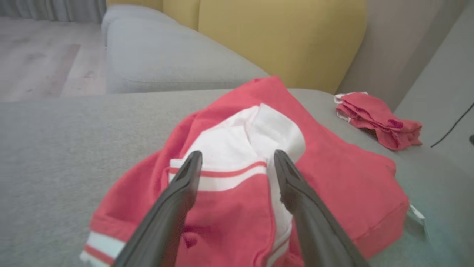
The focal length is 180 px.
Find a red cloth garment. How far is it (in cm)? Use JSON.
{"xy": [361, 108], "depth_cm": 36.1}
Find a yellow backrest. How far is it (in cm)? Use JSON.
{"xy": [298, 36], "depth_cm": 65.3}
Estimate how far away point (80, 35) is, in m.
1.860
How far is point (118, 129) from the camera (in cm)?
21.3
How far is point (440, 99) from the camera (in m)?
0.753
